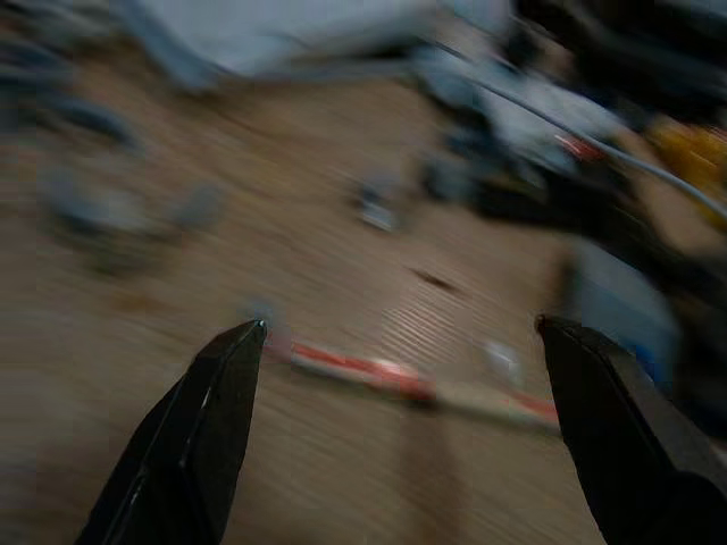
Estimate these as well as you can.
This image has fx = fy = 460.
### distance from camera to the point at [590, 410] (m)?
0.085

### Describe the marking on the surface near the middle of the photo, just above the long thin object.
There is a patch of fine, closely spaced parallel lines on the brown surface.

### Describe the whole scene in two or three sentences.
Two dark gripper fingers reach in from the bottom corners over a brown, wood-like surface. A long, thin red-and-whitish object lies between them, with a few small pieces scattered nearby. Blurry clutter fills the top and right side, including a pale flat object, a grey cable, dark items and something yellow.

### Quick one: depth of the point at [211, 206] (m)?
0.207

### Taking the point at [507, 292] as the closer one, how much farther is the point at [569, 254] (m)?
0.046

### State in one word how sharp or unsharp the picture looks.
Blurry

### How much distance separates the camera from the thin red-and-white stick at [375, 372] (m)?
0.162

